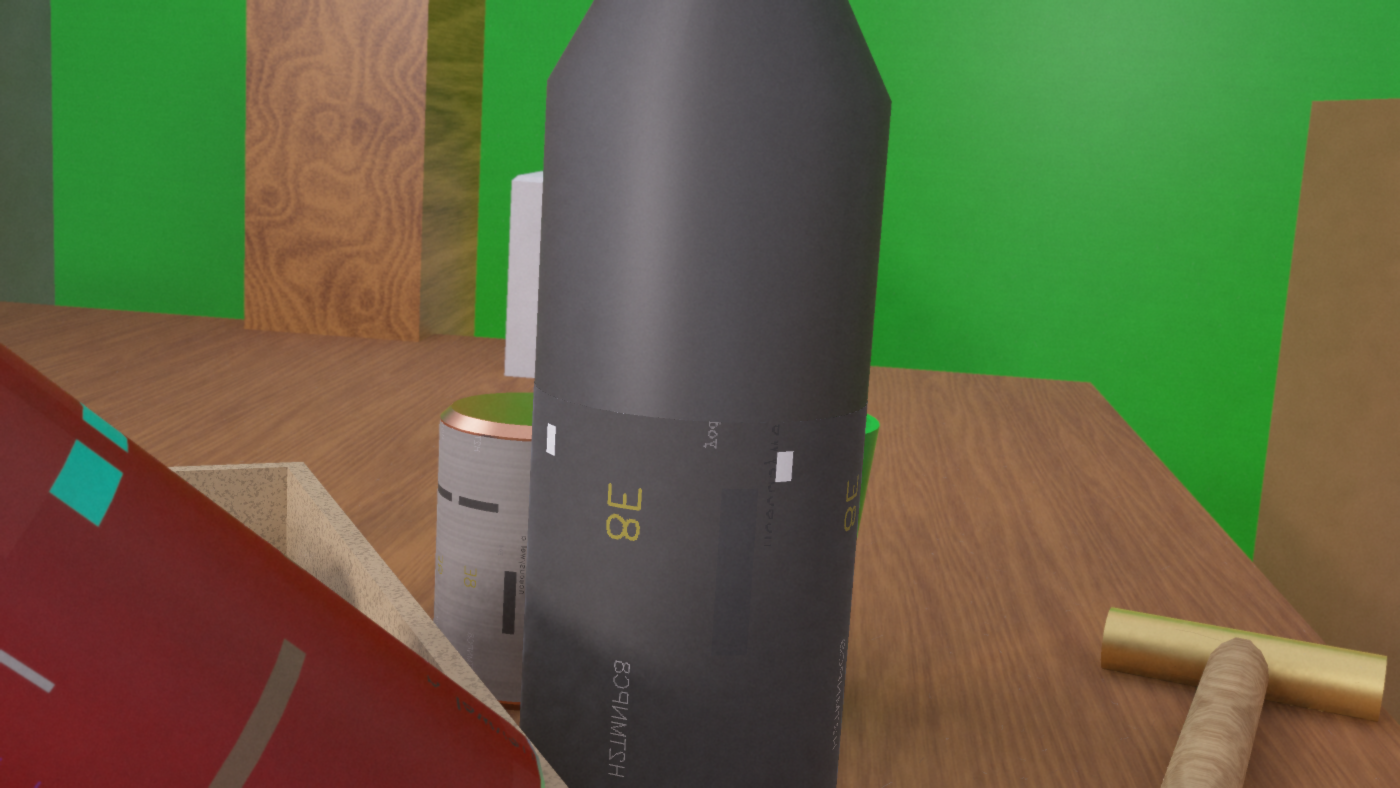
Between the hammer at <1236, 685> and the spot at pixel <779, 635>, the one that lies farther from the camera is the hammer at <1236, 685>.
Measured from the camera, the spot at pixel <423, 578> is 74.3 centimetres away.
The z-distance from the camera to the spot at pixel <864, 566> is 80.8 centimetres.
